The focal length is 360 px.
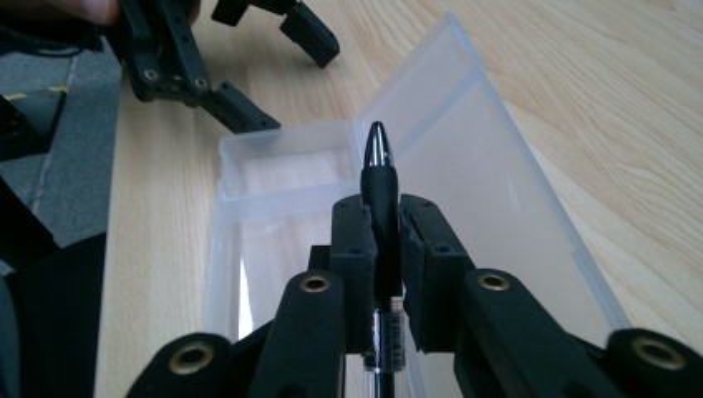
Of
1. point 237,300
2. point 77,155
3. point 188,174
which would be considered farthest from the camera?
point 77,155

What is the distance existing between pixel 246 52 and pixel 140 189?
132 mm

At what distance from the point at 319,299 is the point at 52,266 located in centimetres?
30.8

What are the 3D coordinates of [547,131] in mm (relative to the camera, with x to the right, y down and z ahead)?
(116, -40, 212)

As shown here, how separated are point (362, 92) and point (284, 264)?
5.02 inches

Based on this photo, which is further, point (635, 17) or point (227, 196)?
point (635, 17)

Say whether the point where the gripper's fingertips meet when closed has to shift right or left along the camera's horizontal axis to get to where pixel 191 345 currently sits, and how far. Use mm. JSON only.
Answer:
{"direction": "left", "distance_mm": 34}

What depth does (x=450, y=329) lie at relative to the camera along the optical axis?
2.99 inches

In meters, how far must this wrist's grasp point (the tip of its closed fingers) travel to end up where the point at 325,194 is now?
0.082

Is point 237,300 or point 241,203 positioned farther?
point 241,203

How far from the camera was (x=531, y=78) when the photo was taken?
23.9 centimetres

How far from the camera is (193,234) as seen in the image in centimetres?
18.3

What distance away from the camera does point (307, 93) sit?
24.0 cm

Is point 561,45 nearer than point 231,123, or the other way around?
point 231,123

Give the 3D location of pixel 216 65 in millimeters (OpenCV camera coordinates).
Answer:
(-99, -98, 263)

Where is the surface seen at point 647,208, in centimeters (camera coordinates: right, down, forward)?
(14.9, 0.5, 18.0)

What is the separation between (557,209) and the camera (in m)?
0.180

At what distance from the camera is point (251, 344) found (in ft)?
0.207

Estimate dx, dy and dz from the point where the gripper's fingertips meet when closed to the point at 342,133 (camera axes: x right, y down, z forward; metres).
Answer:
(-0.014, -0.046, 0.104)

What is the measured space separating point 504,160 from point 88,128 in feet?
4.453

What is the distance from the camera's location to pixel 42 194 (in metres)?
1.013

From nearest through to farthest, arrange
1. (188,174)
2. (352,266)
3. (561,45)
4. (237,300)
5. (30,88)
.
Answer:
(352,266), (237,300), (188,174), (561,45), (30,88)

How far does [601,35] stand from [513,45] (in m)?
0.067

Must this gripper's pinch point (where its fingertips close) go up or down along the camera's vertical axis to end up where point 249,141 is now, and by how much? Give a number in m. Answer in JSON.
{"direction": "up", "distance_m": 0.039}

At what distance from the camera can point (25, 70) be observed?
135.1cm

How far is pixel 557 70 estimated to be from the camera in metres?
0.243

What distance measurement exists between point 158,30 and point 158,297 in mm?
130
